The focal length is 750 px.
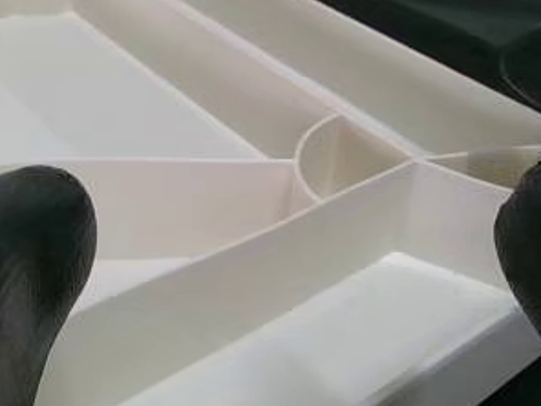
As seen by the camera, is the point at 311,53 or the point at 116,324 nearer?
the point at 116,324

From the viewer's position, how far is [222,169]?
200 mm

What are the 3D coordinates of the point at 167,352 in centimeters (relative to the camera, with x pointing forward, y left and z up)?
(16.8, 2.3, -3.4)

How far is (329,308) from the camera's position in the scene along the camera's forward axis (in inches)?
7.46

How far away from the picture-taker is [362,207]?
194 millimetres

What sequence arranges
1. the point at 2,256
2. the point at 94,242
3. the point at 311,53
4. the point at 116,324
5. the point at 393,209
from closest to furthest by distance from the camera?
1. the point at 2,256
2. the point at 94,242
3. the point at 116,324
4. the point at 393,209
5. the point at 311,53

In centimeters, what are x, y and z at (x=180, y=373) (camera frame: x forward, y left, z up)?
(17.1, 2.1, -3.9)

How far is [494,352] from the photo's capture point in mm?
168

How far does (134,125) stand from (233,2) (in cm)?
8.0

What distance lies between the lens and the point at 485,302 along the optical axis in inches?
7.77

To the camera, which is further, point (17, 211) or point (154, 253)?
point (154, 253)

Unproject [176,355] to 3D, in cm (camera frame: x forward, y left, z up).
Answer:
(17.0, 2.2, -3.5)

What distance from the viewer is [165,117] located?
10.27 inches

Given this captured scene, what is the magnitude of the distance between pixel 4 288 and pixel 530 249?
6.3 cm

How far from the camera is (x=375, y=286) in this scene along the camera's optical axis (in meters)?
0.20

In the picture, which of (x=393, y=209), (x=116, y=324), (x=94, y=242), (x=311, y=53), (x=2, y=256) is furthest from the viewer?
(x=311, y=53)

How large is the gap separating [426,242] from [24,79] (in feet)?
0.55

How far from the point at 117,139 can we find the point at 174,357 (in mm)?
102

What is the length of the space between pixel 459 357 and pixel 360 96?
135 mm

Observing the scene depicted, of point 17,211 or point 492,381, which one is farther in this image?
point 492,381

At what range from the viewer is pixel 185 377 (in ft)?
0.56

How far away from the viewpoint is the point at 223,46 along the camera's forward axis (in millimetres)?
257

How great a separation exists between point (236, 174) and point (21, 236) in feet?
0.41
